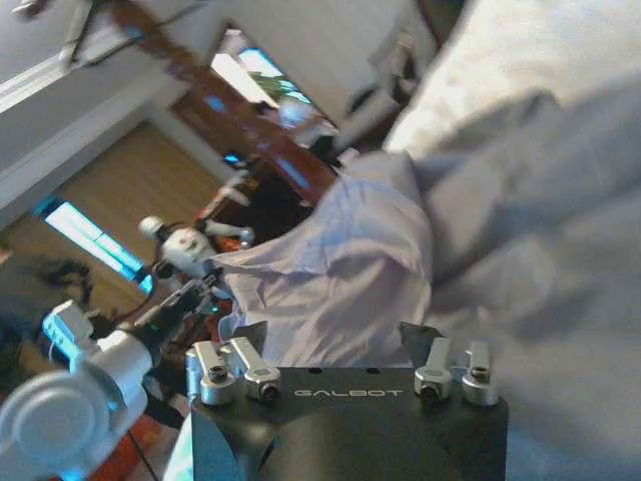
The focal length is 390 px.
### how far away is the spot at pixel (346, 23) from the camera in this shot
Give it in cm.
373.5 cm

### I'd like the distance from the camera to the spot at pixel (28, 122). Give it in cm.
338.1 cm

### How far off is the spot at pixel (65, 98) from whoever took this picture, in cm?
360.5 cm

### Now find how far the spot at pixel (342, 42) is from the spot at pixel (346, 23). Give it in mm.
197 mm

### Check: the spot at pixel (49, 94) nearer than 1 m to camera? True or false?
false

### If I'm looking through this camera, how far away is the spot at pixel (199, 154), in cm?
515.4 cm

